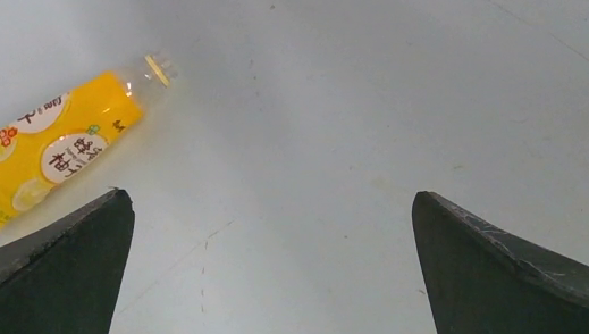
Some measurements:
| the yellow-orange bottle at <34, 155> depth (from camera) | 365 millimeters. |
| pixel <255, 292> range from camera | 351 millimeters. |
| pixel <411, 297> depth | 326 millimeters. |
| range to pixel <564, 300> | 73 millimeters. |
